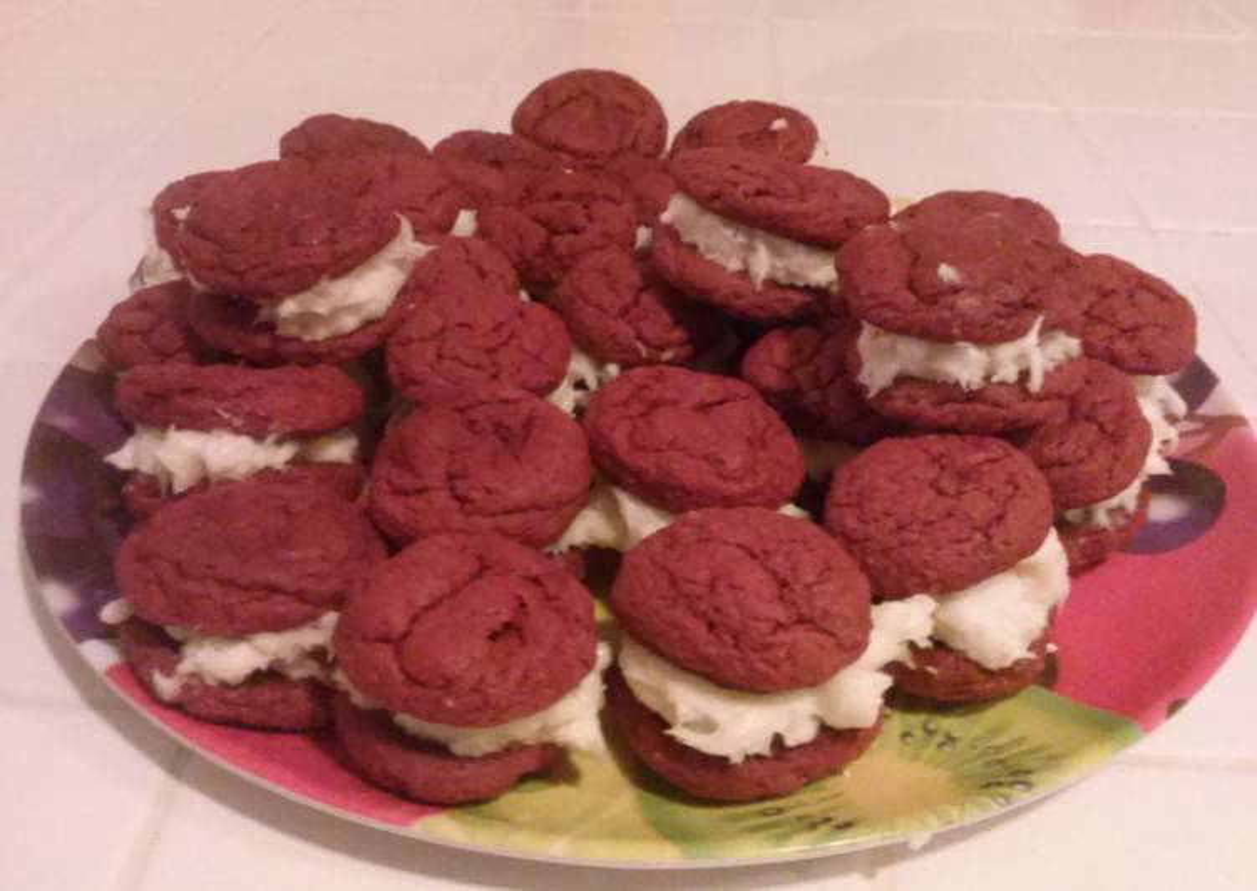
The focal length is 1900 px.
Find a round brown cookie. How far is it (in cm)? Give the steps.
Position in the image: (720, 769)
Edges: (620, 732), (841, 769)
Apparent size = sqrt((841 - 620)**2 + (769 - 732)**2) = 224 px
Physical size ~ 5.2 cm
Depth = focal length * physical size / apparent size = 1900 * 5.2 / 224 = 44.1 cm
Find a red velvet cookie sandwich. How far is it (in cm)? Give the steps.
Position in the image: (752, 652)
Edges: (621, 642), (926, 638)
Apparent size = sqrt((926 - 621)**2 + (642 - 638)**2) = 305 px
Physical size ~ 7.1 cm
Depth = focal length * physical size / apparent size = 1900 * 7.1 / 305 = 44.2 cm
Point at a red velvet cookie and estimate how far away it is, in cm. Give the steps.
Position in the image: (245, 558)
Edges: (114, 575), (379, 538)
Apparent size = sqrt((379 - 114)**2 + (575 - 538)**2) = 268 px
Physical size ~ 6.4 cm
Depth = focal length * physical size / apparent size = 1900 * 6.4 / 268 = 45.4 cm
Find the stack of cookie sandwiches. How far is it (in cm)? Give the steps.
Position in the image: (625, 437)
Edges: (114, 454), (1185, 412)
Apparent size = sqrt((1185 - 114)**2 + (454 - 412)**2) = 1072 px
Physical size ~ 27.8 cm
Depth = focal length * physical size / apparent size = 1900 * 27.8 / 1072 = 49.3 cm
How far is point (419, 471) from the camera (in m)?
0.479
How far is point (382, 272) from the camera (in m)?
0.531
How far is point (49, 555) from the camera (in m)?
0.491
